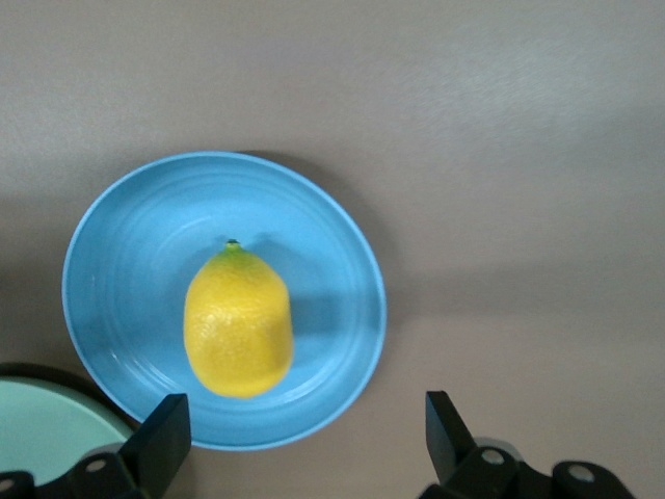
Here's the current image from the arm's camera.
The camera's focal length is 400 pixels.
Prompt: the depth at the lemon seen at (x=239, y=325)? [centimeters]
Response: 20.4 centimetres

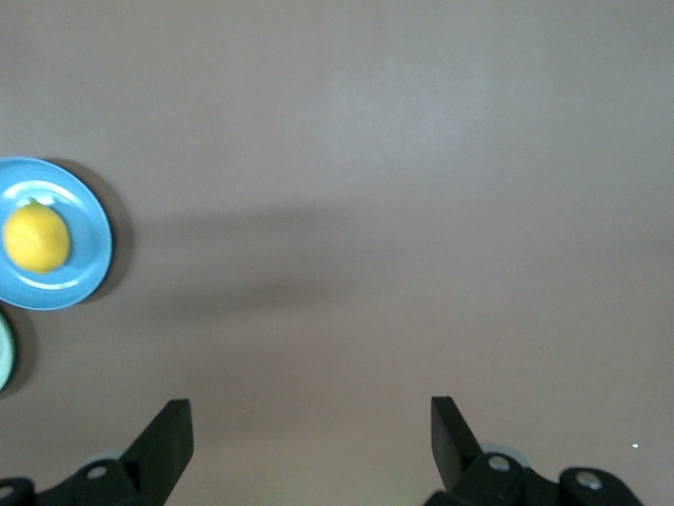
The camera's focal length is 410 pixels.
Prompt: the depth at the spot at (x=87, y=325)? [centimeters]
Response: 56.5 centimetres

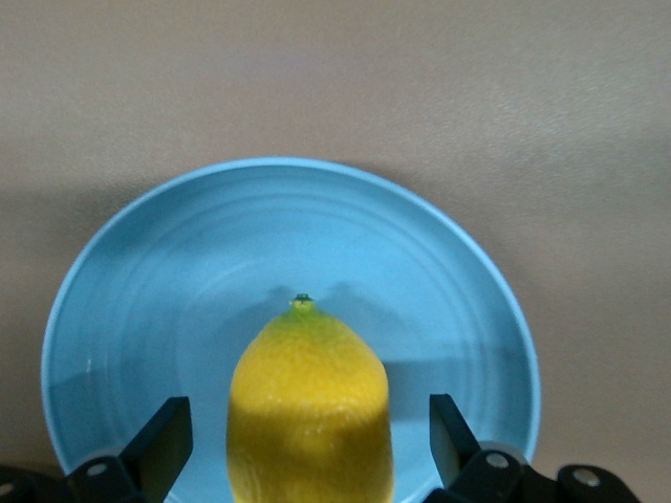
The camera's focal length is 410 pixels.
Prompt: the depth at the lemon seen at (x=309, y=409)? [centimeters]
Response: 12.1 centimetres

